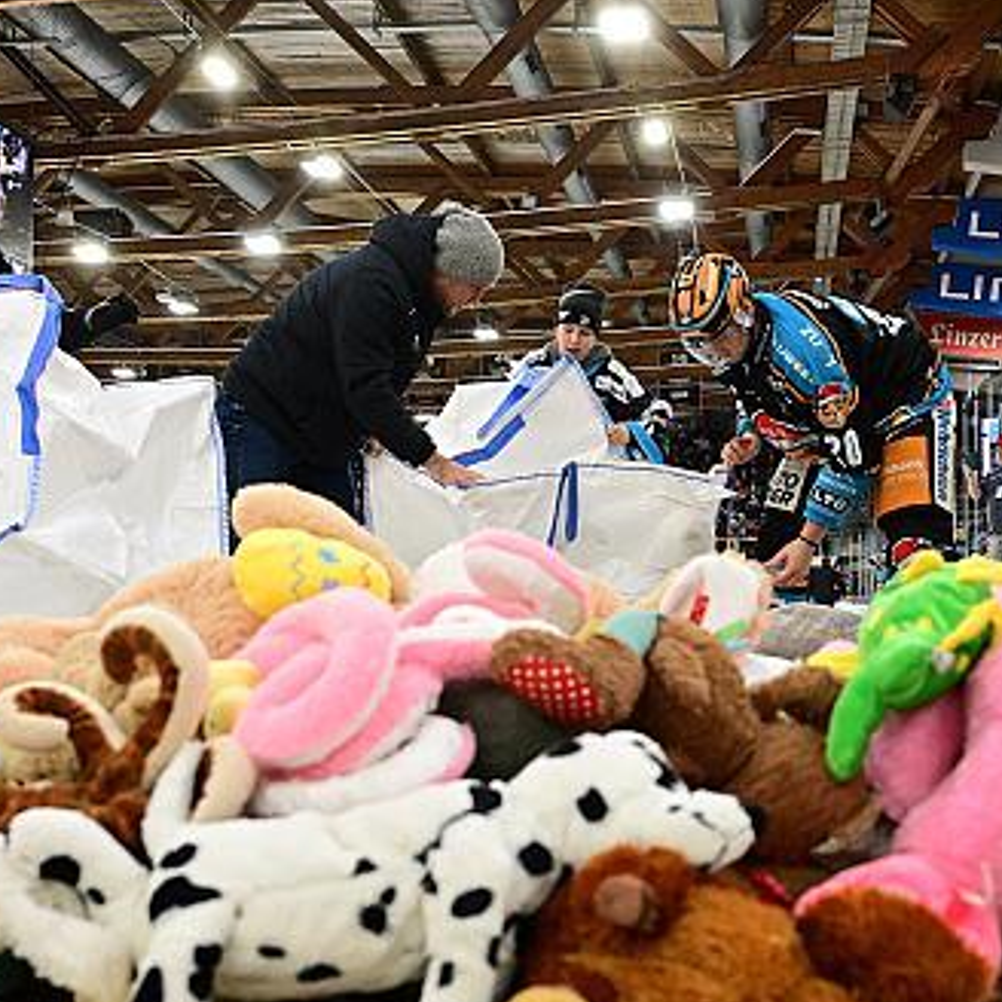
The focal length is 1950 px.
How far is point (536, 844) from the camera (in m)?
1.436
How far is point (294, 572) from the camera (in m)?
2.017
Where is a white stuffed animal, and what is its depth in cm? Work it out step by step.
Pixel: (346, 902)
Opposite edges: (132, 988), (731, 798)
Span in pixels = √((731 - 132)² + (988 - 798)²) = 628 px
Actual span ≈ 45.3 cm
Distance = focal length · actual span / span in pixels = 1950 · 45.3 / 628 = 140.7 cm
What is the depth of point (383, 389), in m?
3.881
